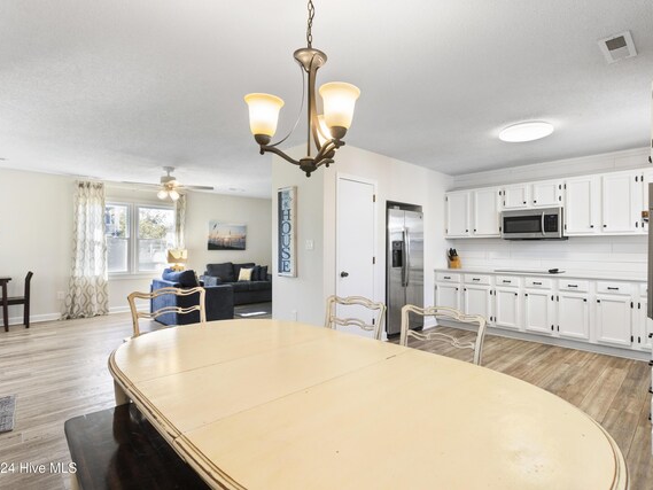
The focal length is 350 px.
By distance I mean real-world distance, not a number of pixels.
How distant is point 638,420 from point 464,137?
2.87 meters

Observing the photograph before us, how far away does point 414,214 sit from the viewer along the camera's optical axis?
501 centimetres

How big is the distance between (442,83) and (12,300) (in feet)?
21.4

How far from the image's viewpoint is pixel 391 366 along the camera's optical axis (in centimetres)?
136

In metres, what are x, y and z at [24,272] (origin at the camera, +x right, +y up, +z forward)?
(-4.89, -0.45, 5.94)

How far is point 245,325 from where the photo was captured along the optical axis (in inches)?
84.5

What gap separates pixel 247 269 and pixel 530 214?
18.9ft

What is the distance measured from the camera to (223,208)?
8.26m

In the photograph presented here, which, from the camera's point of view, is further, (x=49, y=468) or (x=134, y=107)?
(x=134, y=107)

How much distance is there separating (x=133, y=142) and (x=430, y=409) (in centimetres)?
439

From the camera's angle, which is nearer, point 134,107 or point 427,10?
point 427,10

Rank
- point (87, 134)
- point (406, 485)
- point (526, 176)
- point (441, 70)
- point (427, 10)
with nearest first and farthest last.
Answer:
point (406, 485)
point (427, 10)
point (441, 70)
point (87, 134)
point (526, 176)

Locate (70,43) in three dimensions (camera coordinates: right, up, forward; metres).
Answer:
(-1.52, 1.21, 2.17)

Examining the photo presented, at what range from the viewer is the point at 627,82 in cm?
247

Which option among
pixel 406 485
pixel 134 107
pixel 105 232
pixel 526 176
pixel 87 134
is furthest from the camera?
pixel 105 232

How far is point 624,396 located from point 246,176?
18.0ft

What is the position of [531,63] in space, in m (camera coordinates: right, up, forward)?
(1.36, 1.20, 2.27)

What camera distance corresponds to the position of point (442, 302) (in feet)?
17.6

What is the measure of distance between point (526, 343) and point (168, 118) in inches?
191

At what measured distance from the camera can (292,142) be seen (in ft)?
13.6

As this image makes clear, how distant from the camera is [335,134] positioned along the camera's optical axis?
1.59 m

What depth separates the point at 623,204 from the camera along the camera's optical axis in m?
3.96

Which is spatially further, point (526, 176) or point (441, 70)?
point (526, 176)
